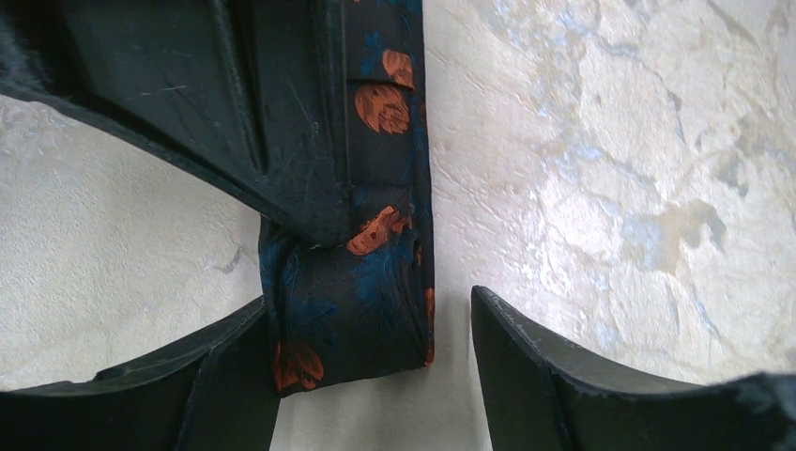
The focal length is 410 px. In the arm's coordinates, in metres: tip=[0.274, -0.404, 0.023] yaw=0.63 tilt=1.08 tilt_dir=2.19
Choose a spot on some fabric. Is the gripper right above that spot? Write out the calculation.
Fabric: at (349, 291)
Going straight down, the gripper lands at: (383, 294)
Gap right in the image ≈ -0.010 m
Gap up in the image ≈ -0.002 m
Image right, in the arm's axes = (cos(yaw), sin(yaw)) = (cos(0.63), sin(0.63)) = (0.808, 0.589)
Image up, in the arm's axes = (-sin(yaw), cos(yaw)) = (-0.589, 0.808)
Move = gap right * image right + gap up * image up = -0.010 * (0.808, 0.589) + (-0.002) * (-0.589, 0.808) = (-0.007, -0.008) m
Goal = tip + move = (0.274, -0.404) + (-0.007, -0.008) = (0.267, -0.412) m
Distance to move = sqrt((-0.007)^2 + (-0.008)^2) = 0.011 m
Lined up (within 0.02 m)? 0.011 < 0.02, so yes
